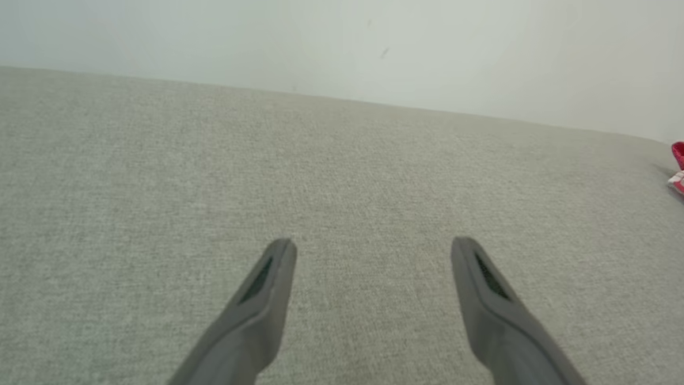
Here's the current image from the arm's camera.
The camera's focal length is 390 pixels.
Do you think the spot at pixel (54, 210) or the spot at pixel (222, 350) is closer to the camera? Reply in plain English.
The closer one is the spot at pixel (222, 350).

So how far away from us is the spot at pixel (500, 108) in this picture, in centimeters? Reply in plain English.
I'd estimate 65.8 cm.

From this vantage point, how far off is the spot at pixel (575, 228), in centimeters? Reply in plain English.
Close to 24.7 cm.

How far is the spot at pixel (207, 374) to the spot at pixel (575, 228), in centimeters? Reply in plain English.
It comes to 25.1 cm.

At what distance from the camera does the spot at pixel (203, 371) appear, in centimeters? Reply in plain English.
Looks like 6.6 cm.

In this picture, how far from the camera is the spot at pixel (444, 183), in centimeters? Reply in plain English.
The camera is 25.5 cm from the spot at pixel (444, 183).

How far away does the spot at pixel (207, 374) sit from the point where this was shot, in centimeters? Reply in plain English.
I'd say 6.5 cm.

